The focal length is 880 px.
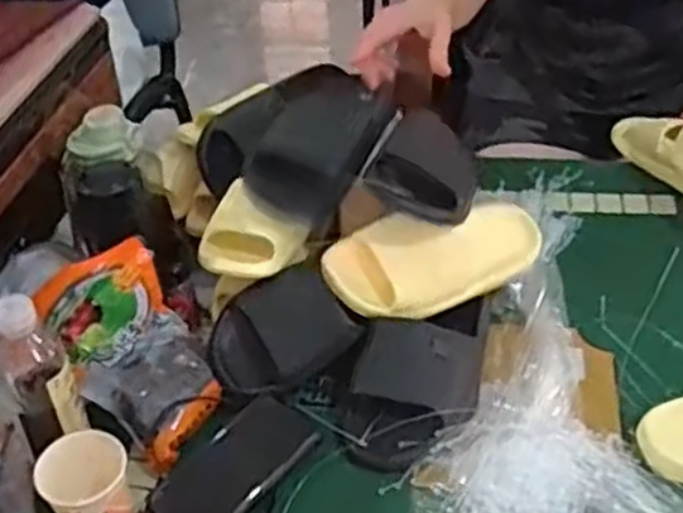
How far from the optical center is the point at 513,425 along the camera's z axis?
32.02 inches

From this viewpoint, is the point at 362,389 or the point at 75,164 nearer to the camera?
the point at 362,389

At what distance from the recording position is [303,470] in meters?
0.784

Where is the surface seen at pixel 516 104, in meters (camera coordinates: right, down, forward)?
(0.261, -0.227, 1.326)

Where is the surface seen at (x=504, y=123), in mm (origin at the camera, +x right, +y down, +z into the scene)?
(244, -200, 1335)

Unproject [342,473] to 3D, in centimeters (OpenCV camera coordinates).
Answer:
(0.1, 19.3, 78.6)

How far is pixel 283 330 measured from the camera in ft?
2.856

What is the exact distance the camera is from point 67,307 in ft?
2.812

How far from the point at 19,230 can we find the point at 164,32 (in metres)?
0.874

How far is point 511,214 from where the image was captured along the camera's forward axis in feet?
3.187

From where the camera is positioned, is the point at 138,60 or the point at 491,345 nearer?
the point at 491,345

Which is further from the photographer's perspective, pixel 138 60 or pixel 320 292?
pixel 138 60

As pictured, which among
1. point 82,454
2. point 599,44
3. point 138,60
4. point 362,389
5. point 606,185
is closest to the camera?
point 82,454

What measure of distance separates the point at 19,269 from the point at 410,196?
1.370 feet

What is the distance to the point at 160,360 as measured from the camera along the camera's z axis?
0.896 m

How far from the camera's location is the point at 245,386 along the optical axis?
2.786ft

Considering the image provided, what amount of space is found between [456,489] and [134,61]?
1.065 meters

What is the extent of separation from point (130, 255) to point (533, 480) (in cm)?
43.6

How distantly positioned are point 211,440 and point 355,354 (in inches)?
6.36

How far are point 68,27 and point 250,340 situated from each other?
0.446 meters

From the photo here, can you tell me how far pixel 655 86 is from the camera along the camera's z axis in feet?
4.125

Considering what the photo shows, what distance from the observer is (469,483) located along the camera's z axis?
78.0 cm

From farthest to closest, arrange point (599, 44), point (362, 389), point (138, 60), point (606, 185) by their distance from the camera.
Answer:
point (138, 60)
point (599, 44)
point (606, 185)
point (362, 389)
